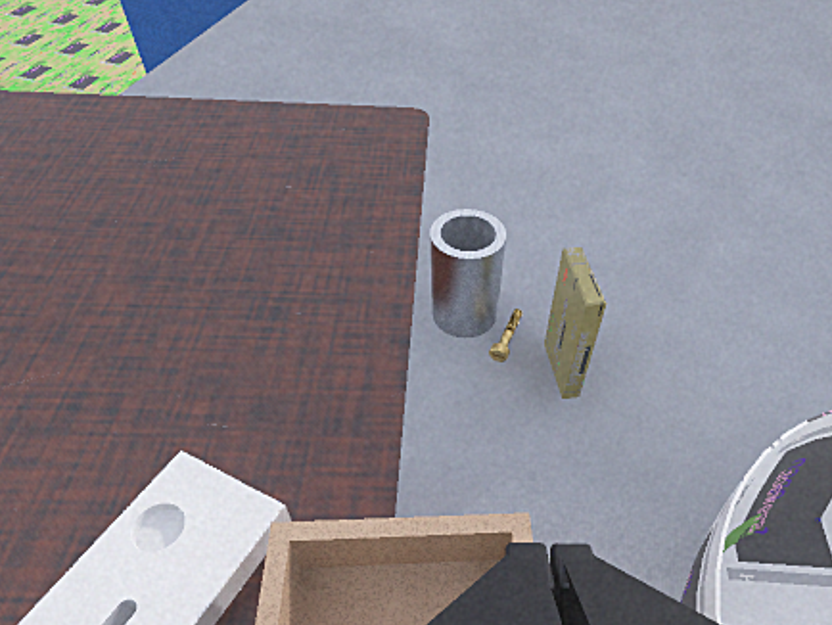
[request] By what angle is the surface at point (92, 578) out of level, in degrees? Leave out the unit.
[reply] 0
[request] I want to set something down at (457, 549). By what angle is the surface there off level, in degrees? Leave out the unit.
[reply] 90
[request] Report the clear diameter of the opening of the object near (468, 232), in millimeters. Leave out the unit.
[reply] 26
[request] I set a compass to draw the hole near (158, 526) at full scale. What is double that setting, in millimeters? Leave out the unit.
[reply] 19
